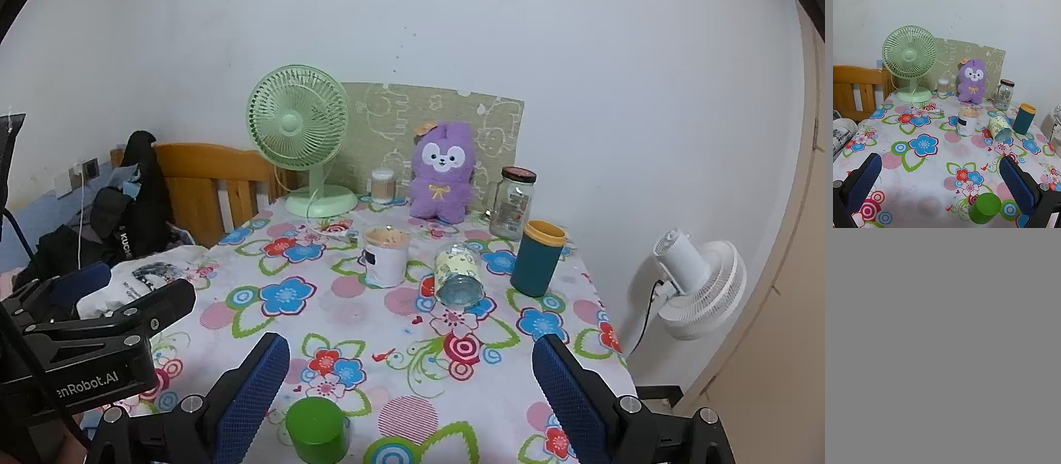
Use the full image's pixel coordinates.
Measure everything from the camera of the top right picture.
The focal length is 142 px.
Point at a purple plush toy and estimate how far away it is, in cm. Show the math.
Pixel: (971, 81)
Opposite edges: (958, 80), (986, 81)
Span in pixels = √((986 − 958)² + (81 − 80)²) = 28 px
Physical span ≈ 13.8 cm
Depth = focal length × physical span ÷ span in pixels = 142 × 13.8 ÷ 28 = 70.0 cm
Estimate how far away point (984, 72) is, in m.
0.652
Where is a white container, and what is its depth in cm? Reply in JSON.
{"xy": [967, 121], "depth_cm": 42.3}
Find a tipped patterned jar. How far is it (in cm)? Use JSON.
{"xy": [998, 129], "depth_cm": 40.7}
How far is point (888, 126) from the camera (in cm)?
44.5
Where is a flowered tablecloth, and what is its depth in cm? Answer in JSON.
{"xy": [929, 169], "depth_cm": 31.4}
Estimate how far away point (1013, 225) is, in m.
0.187
